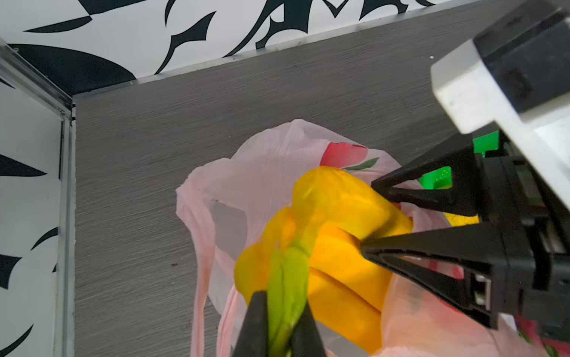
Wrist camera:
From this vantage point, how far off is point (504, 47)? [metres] 0.095 m
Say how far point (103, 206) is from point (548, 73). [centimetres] 51.4 cm
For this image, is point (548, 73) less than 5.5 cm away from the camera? no
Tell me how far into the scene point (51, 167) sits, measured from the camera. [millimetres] 458 mm
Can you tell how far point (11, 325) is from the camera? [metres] 0.342 m
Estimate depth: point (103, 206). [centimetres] 40.7 cm
